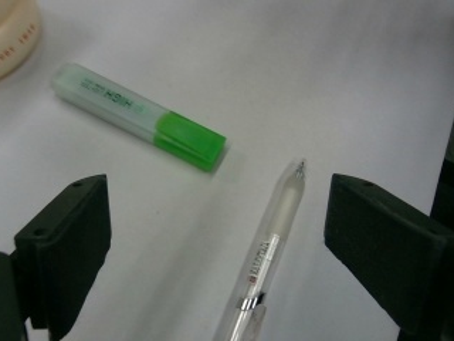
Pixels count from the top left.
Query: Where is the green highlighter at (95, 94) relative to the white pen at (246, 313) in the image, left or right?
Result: left
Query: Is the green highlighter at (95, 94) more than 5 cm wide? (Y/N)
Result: N
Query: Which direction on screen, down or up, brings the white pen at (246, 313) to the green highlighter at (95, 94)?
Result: up
